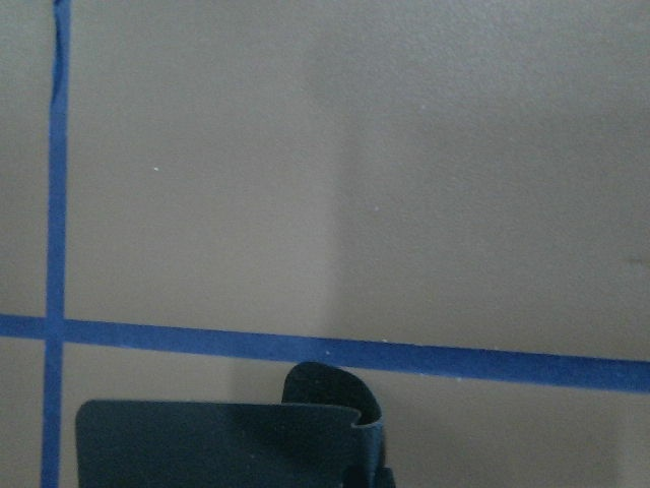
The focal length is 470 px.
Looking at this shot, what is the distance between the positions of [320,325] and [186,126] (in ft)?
0.319

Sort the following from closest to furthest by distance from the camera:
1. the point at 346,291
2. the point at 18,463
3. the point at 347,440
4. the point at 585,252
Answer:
1. the point at 347,440
2. the point at 585,252
3. the point at 346,291
4. the point at 18,463

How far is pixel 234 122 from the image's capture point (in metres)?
0.186

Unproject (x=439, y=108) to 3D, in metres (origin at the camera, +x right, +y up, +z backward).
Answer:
(0.040, 0.047, -0.165)

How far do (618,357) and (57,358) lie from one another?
22.2 centimetres

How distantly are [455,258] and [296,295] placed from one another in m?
0.060

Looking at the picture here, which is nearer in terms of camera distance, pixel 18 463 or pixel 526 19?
pixel 526 19

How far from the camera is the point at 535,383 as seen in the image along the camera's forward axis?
15.6cm

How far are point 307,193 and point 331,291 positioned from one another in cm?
3.8

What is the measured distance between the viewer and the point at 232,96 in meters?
0.187

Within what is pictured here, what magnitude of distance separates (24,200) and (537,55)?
221 mm

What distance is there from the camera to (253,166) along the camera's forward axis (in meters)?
0.184

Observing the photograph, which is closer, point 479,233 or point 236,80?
point 479,233

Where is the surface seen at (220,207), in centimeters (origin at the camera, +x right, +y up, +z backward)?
(-4.2, 1.4, -18.8)

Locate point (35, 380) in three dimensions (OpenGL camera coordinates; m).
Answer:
(-0.132, -0.063, -0.212)

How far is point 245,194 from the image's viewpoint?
0.608 feet

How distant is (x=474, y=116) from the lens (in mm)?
162

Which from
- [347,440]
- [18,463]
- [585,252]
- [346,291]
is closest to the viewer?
[347,440]

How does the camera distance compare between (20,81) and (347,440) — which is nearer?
(347,440)

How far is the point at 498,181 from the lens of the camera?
0.523ft

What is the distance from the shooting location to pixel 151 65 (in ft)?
0.645

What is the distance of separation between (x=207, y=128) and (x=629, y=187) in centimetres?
15.2

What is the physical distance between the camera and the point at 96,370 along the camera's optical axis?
203 millimetres
